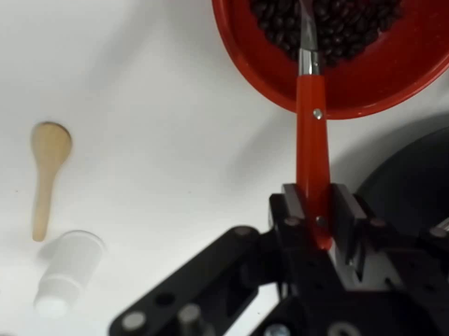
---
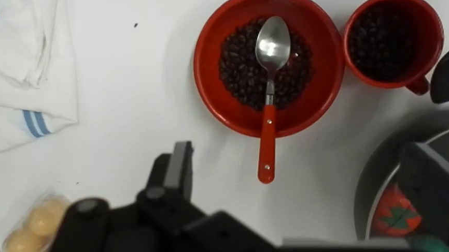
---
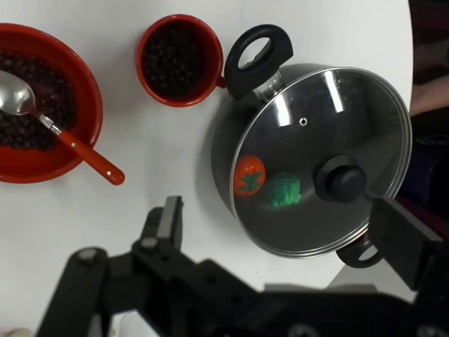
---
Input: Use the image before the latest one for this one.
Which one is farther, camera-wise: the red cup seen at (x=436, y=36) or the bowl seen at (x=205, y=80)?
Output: the bowl
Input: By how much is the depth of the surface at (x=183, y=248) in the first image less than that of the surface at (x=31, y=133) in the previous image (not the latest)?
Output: 19.1 centimeters
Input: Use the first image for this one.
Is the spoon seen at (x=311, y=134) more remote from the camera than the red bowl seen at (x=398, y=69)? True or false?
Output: false
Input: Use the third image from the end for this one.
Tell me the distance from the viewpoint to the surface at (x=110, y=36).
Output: about 25.4 centimeters
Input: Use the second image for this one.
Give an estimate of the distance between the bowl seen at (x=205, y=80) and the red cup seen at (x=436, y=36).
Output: about 23.8 centimeters
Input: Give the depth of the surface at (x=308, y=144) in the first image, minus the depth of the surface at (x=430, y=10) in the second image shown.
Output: -19.9 centimeters
